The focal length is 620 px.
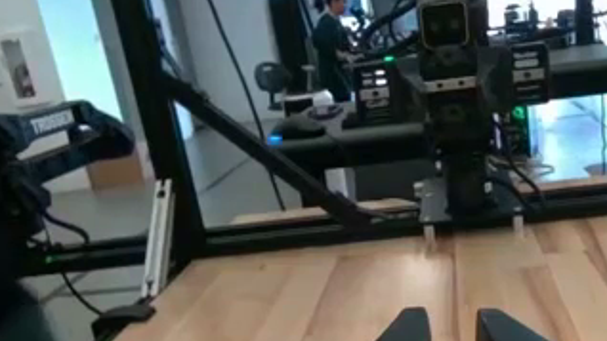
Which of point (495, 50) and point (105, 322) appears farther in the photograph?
point (105, 322)

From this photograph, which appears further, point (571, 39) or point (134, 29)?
point (571, 39)

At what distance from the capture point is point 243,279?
72.1cm

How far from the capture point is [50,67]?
5.345m

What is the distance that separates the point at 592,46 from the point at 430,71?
901 mm

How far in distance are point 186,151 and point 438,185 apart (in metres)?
0.336

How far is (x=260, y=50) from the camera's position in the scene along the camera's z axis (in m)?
5.485

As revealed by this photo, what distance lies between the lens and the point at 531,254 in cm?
62.5

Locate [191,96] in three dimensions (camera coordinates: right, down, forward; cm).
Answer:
(-12.6, -8.5, 76.5)

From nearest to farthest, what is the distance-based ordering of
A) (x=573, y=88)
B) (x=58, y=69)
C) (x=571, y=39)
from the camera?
(x=573, y=88) < (x=571, y=39) < (x=58, y=69)

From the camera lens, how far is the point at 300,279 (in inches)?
27.01

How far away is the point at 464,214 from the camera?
0.743 m

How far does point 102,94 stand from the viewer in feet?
18.749

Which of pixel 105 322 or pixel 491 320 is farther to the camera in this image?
pixel 105 322

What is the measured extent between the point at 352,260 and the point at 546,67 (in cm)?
30.5

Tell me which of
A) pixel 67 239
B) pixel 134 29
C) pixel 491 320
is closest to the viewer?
pixel 491 320

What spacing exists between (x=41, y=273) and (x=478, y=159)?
1.964ft

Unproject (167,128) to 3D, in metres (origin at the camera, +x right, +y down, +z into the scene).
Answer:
(-0.157, -0.048, 0.775)

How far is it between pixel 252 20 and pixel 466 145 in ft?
16.130

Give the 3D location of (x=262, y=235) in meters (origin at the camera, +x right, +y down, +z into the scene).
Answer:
(-0.051, 0.086, 0.825)

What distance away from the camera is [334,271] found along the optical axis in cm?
69.2

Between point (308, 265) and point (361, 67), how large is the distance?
242mm

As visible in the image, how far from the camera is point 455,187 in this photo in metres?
0.743
